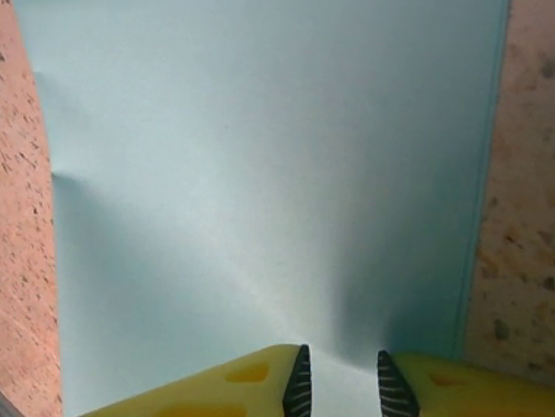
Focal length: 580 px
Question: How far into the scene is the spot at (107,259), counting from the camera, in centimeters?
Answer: 14.9 cm

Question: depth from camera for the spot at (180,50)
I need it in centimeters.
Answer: 9.0 cm

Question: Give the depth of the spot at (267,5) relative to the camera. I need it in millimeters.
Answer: 73 mm

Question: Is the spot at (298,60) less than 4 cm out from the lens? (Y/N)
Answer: N

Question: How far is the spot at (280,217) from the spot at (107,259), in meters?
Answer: 0.072 m

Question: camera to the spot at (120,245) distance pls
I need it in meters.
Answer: 0.139 m

